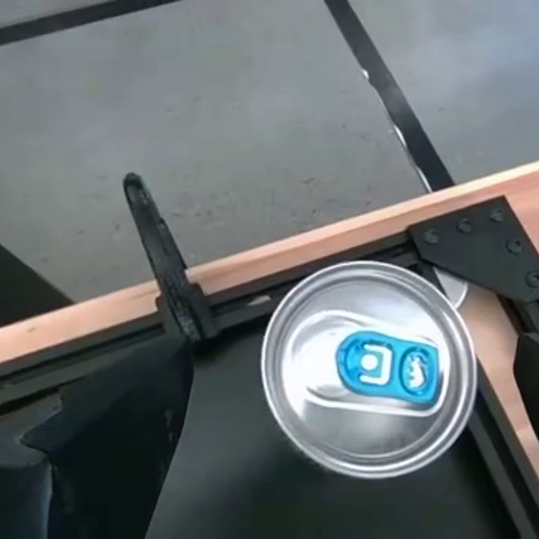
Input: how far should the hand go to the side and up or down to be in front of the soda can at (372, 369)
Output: right by 0.5 cm and down by 0.8 cm
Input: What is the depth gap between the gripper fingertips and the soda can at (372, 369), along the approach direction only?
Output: 0.6 cm
